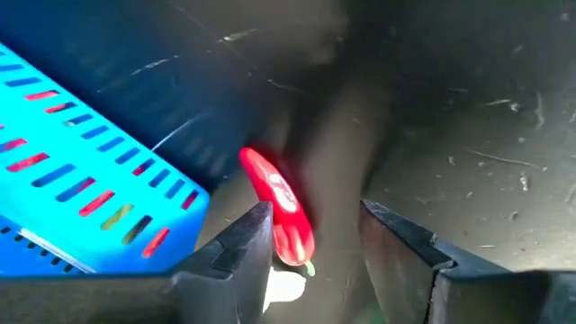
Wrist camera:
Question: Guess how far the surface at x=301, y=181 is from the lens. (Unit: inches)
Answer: 4.8 inches

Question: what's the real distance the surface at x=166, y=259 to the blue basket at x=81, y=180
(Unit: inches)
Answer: 1.6 inches

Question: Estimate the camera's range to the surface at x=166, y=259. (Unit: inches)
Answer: 4.0 inches

